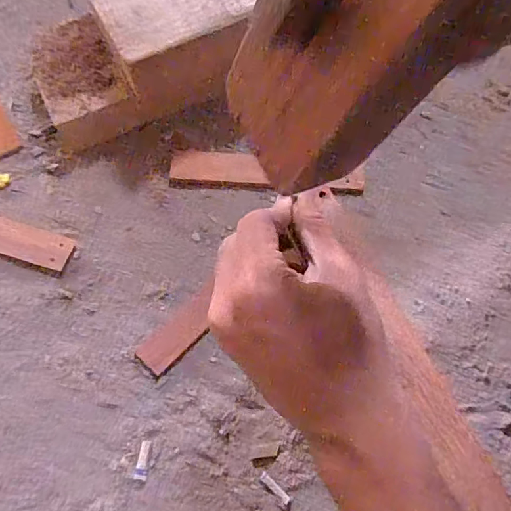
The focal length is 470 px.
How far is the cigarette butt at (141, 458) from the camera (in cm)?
43.6
